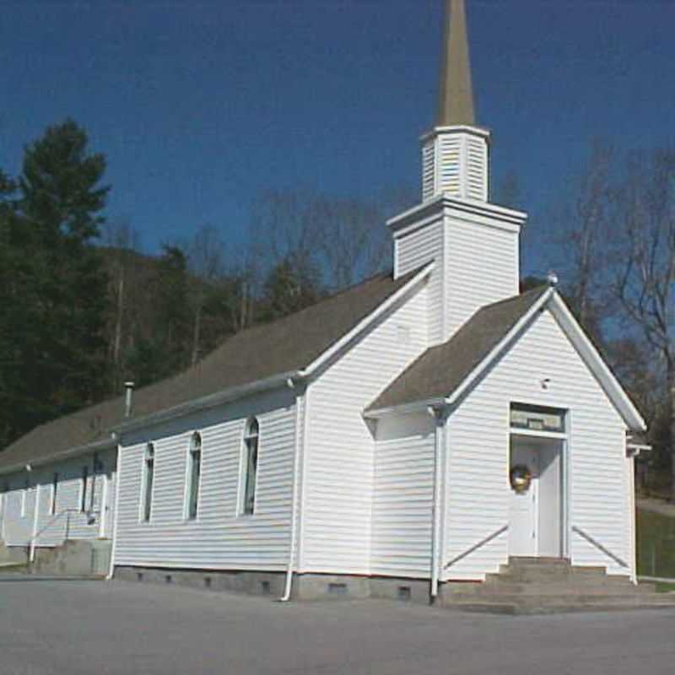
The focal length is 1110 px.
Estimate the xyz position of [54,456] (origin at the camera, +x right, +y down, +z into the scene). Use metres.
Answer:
(-9.57, 4.04, 37.66)

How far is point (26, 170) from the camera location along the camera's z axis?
6506 cm

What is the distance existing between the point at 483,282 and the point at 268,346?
6.12m

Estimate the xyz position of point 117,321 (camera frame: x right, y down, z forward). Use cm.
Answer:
(-1340, -95, 6788)

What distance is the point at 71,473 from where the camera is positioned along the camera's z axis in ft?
122

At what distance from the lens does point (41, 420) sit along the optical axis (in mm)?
57062

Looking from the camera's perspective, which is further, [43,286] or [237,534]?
[43,286]

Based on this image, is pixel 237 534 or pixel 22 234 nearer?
pixel 237 534

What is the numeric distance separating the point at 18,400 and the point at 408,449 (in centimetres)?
3932

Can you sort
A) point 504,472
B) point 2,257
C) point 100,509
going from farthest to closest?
1. point 2,257
2. point 100,509
3. point 504,472

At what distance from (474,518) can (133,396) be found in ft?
68.8

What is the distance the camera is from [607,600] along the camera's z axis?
64.5 feet

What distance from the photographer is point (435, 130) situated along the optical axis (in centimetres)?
2584

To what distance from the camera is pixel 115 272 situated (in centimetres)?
7038

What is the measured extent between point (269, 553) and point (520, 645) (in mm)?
10043

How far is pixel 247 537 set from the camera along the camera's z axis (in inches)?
927

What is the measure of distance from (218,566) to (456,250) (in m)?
8.74

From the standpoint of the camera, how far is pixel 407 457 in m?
21.7

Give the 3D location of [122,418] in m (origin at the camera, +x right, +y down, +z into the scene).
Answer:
(-6.85, 2.60, 35.50)

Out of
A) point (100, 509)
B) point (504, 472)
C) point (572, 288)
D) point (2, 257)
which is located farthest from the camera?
point (2, 257)

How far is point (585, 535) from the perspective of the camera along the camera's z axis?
2202cm

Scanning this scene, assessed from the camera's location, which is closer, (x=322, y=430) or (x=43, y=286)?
(x=322, y=430)

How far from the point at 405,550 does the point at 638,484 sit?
3908 centimetres
